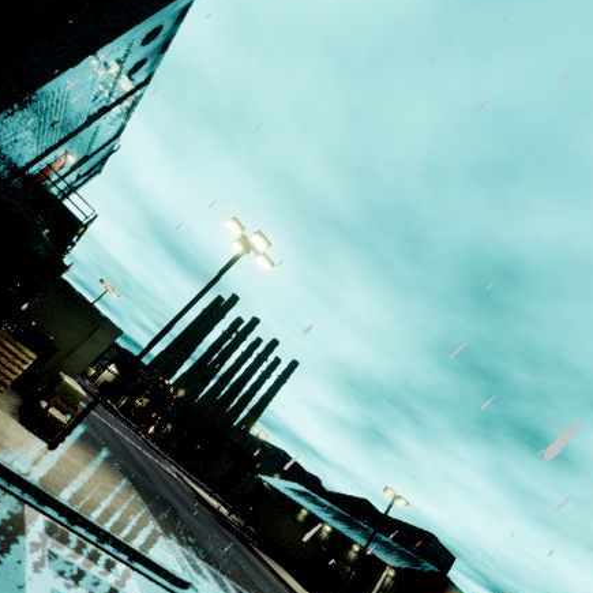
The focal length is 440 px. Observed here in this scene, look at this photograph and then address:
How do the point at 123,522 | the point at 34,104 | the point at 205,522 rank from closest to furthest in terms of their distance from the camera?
the point at 123,522 → the point at 34,104 → the point at 205,522

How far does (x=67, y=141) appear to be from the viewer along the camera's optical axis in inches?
843

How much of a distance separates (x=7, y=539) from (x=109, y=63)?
1708 cm

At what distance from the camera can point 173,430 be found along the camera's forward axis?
254 feet

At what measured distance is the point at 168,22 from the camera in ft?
60.6

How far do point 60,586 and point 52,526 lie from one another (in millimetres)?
2384

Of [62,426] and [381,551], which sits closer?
[62,426]

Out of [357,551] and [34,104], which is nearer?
[34,104]

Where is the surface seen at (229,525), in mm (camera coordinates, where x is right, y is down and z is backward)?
(-5787, 20068, -36610)

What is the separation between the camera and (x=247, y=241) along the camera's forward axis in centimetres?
1721

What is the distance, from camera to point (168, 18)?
59.2ft

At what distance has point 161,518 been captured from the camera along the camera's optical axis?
1820 centimetres

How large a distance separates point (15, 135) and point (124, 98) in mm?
7736

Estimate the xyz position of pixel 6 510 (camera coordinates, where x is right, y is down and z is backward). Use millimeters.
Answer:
(-5349, 3982, -7883)

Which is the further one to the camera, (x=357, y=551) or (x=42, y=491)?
(x=357, y=551)

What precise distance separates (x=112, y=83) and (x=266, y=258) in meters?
10.9

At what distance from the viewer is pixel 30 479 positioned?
371 inches

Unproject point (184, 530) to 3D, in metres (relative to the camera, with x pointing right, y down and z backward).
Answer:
(-5.19, 10.98, -19.60)

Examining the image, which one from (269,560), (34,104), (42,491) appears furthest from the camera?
(269,560)

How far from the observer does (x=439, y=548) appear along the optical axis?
133 feet

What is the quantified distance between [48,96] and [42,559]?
14.6m

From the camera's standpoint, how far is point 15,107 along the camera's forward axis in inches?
538

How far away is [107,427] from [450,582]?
33745 mm
